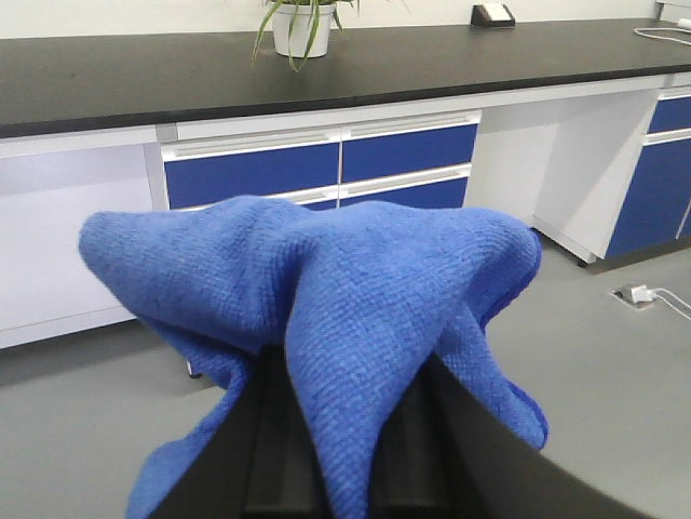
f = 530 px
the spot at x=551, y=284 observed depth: 191.8 centimeters
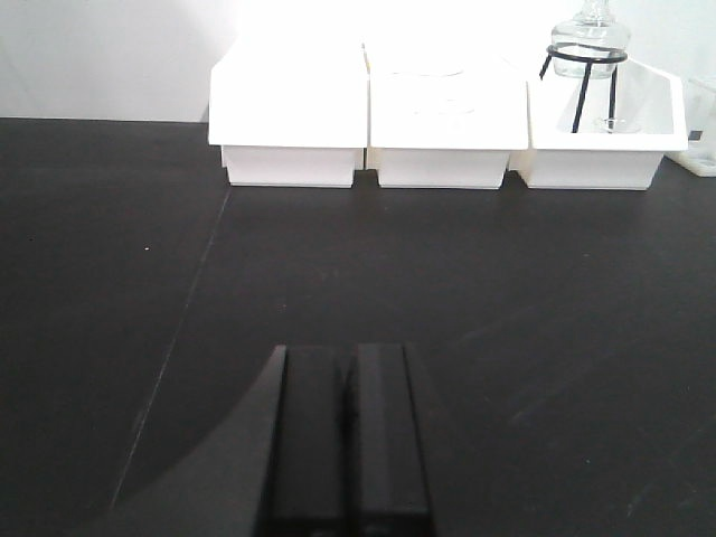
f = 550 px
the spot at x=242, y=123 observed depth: 54.1 centimeters
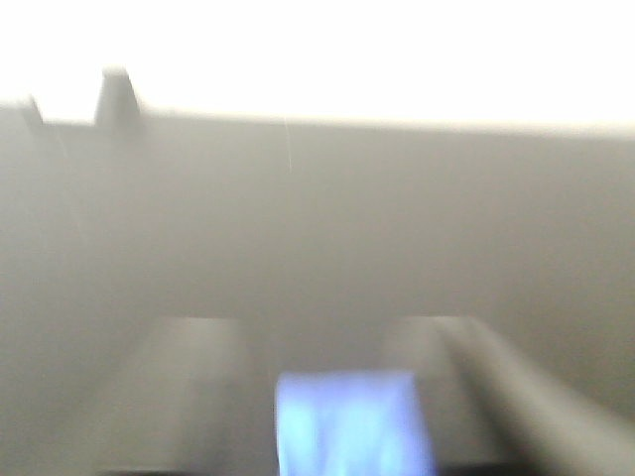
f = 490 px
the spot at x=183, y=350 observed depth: 10.4 centimeters
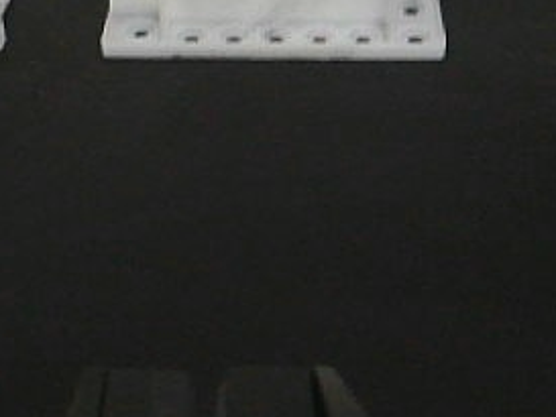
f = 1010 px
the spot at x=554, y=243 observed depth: 52.5 centimeters
